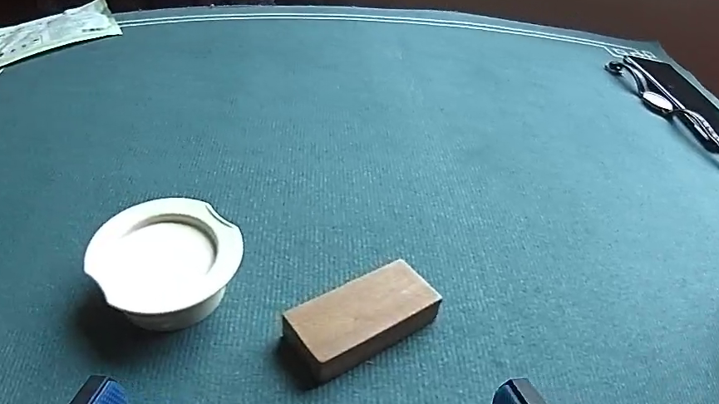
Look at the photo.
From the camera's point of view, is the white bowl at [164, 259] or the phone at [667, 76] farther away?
The phone

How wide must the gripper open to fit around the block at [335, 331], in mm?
30 mm

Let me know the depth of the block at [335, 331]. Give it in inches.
7.3 in

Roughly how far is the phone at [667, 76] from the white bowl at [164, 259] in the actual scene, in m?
0.510 m

